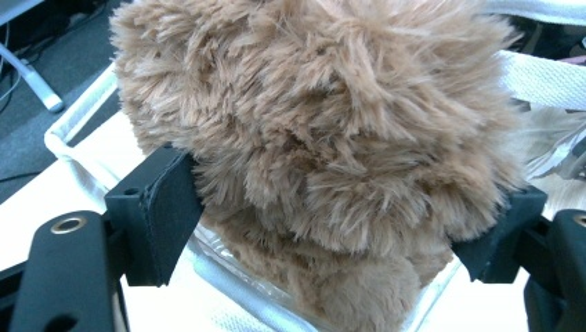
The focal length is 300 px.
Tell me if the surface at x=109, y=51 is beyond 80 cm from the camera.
Yes
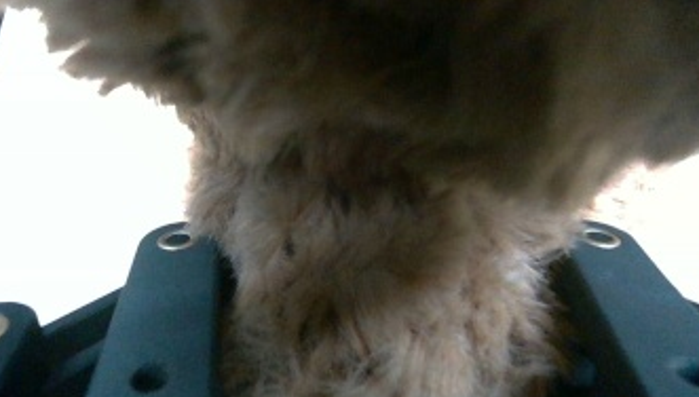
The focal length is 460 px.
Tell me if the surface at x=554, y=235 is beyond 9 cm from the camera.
No
